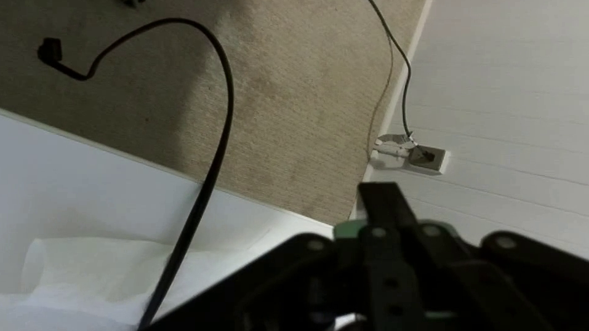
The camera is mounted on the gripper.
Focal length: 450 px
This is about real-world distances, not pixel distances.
### Any idea how far the point at (357, 19) is from the point at (378, 167)?
54.0 cm

### Any idea how far the point at (83, 285) is from the point at (327, 38)?
130.7 cm

### Any idea how far the point at (176, 91) is from the point at (28, 178)?
92.4 cm

### How far back from the lens is the point at (378, 167)?
169.2 cm

### Which one is more distant from the lens: the point at (357, 19) or the point at (28, 178)?
the point at (357, 19)

### Let me know the depth of the point at (90, 119).
98.3 cm

### Which sits closer to the camera, the point at (176, 91) or the point at (83, 285), in this frame?
the point at (83, 285)

